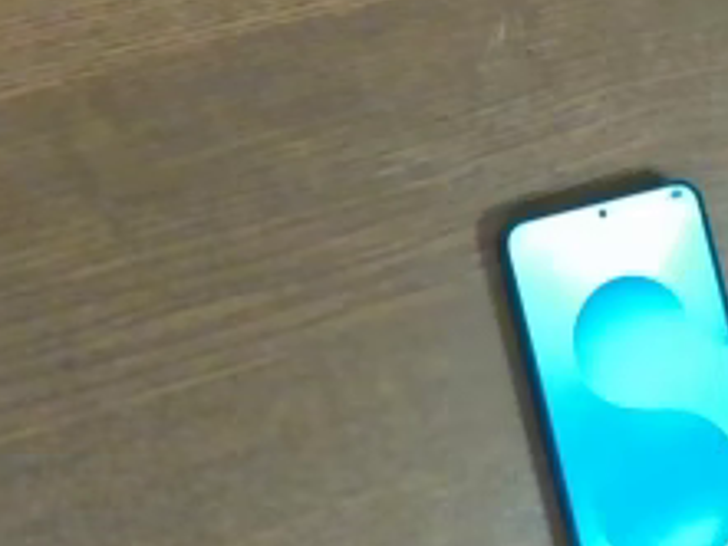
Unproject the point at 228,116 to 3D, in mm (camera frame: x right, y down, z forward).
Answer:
(-44, -52, 357)

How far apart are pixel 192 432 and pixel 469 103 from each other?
14.3 centimetres

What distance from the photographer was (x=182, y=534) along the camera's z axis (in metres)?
0.352

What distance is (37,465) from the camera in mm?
346

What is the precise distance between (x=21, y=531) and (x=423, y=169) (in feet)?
0.557

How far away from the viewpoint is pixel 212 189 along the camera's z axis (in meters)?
0.355

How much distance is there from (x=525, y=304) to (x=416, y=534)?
0.275ft

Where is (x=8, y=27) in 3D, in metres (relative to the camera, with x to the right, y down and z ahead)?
(-0.114, -0.079, 0.346)

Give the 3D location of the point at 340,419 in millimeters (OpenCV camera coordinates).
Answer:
(-7, 47, 361)

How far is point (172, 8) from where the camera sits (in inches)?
13.96

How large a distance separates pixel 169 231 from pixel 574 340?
0.459ft

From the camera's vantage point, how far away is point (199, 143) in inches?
13.98

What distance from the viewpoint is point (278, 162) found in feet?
1.178

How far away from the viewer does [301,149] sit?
36.0cm

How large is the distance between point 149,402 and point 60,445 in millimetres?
29

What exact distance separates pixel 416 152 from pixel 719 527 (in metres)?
0.166

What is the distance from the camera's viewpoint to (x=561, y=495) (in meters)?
0.367

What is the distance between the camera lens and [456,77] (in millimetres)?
369
